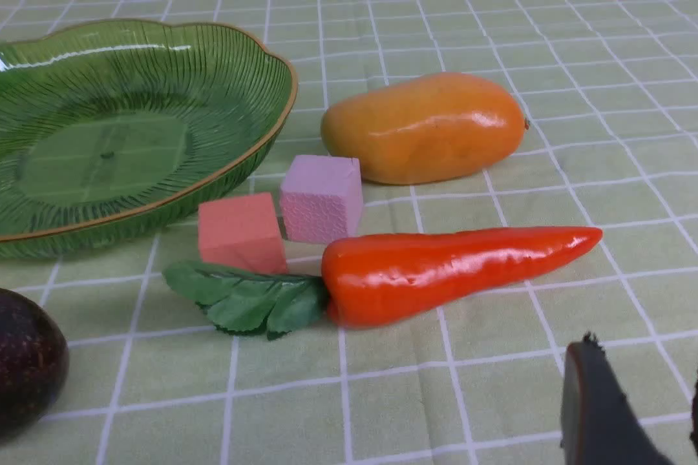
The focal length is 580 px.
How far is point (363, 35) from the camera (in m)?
0.531
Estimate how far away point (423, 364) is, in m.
0.266
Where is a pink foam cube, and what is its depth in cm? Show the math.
Position in the image: (238, 233)
Endpoints: (198, 243), (280, 231)
Size in the image = √((280 - 198)² + (243 - 231)²) = 83 px
Physical size ≈ 3.8 cm
Depth = focal length · physical size / size in the image = 580 · 3.8 / 83 = 26.6 cm
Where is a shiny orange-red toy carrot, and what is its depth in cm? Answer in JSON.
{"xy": [448, 271], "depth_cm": 27.6}
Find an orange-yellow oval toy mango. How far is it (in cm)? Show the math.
Position in the image: (422, 126)
Endpoints: (328, 150), (521, 110)
Size in the image = √((521 - 328)² + (150 - 110)²) = 197 px
Physical size ≈ 12.0 cm
Depth = focal length · physical size / size in the image = 580 · 12.0 / 197 = 35.3 cm
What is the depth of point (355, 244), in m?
0.271
